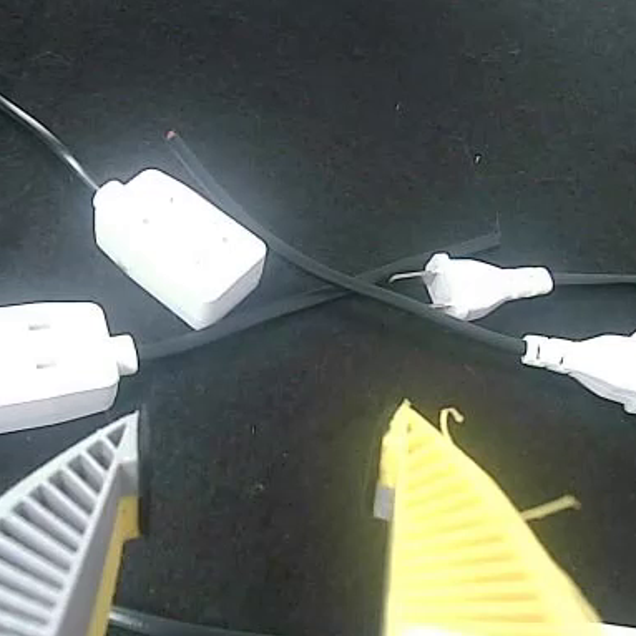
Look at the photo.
> If the items were listed from top to bottom as they appear in the image, would the flat outlet located at x=17, y=367 come after the angled outlet located at x=178, y=246?
yes
> Would the flat outlet located at x=17, y=367 be right of centre in a horizontally flipped copy of this image?
yes
> In a mirrored, selfie-style preview of this shot, which way from the flat outlet located at x=17, y=367 is the angled outlet located at x=178, y=246: left or right?
left
> In the picture, is moving to the angled outlet located at x=178, y=246 from the centre a move towards or away from the right edge?
away from
> Using the usual image convention with the origin at the top-left corner, which has a greater row index: the flat outlet located at x=17, y=367 or the angled outlet located at x=178, y=246?
the flat outlet
